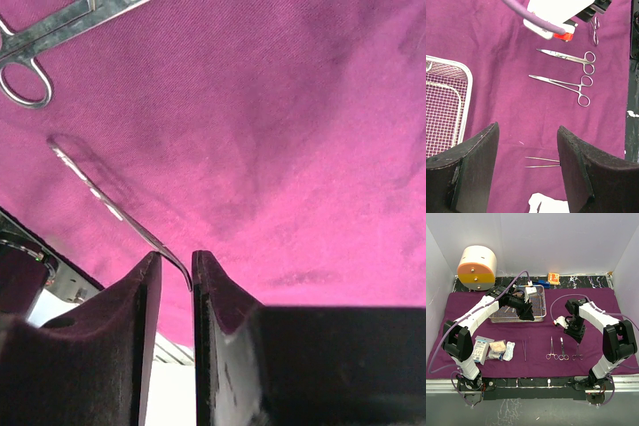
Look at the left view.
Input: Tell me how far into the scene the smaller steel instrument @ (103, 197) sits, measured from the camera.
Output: 22.0 centimeters
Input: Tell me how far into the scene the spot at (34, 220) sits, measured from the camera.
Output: 26.3 centimeters
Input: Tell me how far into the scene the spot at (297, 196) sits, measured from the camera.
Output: 19.2 centimeters
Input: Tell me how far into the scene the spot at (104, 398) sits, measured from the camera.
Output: 6.0 centimeters
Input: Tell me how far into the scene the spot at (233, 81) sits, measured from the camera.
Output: 14.5 centimeters
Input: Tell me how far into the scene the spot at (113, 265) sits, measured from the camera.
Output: 30.0 centimeters
